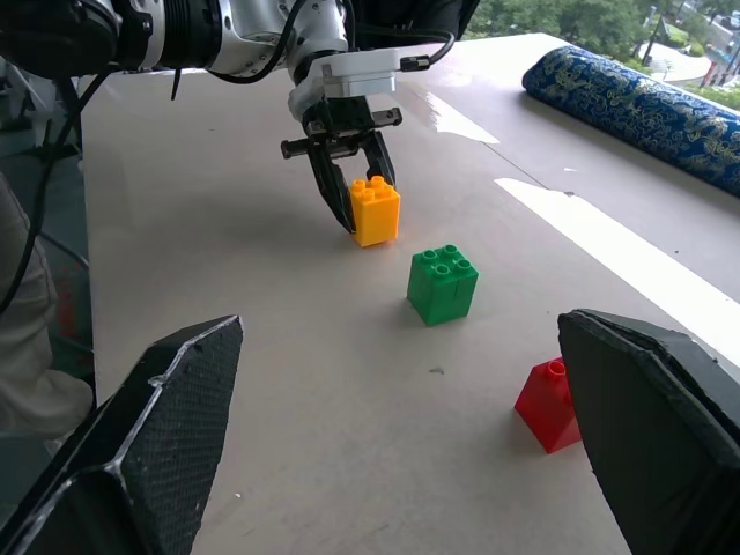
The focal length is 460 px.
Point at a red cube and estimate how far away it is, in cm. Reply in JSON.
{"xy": [544, 405], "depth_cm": 22.8}
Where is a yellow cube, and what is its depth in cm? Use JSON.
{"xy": [376, 201], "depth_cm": 33.3}
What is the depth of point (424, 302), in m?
0.29
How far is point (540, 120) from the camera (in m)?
0.57
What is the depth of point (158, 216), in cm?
37.0
